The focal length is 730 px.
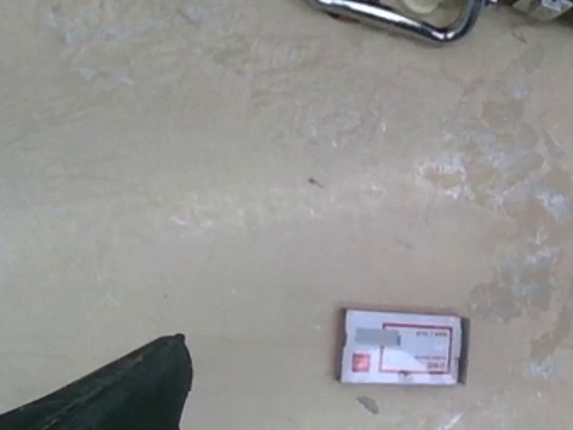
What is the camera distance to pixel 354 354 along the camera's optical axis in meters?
0.389

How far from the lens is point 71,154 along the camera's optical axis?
37.2 centimetres

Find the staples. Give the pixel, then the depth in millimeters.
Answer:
(401,349), 393 millimeters

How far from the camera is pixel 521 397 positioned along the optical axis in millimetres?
417

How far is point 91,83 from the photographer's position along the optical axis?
376mm

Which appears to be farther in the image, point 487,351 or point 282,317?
point 487,351

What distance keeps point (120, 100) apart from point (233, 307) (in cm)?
11.6

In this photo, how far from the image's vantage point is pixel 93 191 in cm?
37.3

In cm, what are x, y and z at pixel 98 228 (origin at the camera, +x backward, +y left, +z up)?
(-37.3, 8.7, -0.7)

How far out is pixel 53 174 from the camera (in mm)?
370

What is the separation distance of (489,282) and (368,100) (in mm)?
128

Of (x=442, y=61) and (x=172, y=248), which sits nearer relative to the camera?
(x=172, y=248)

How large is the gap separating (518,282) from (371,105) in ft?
0.450

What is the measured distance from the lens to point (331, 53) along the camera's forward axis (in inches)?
15.85

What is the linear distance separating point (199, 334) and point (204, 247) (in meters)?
0.044

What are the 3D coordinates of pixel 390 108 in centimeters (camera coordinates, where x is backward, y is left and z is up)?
(-40.9, -5.9, 6.0)

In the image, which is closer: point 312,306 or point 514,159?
point 312,306

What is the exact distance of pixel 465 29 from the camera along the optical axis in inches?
15.74
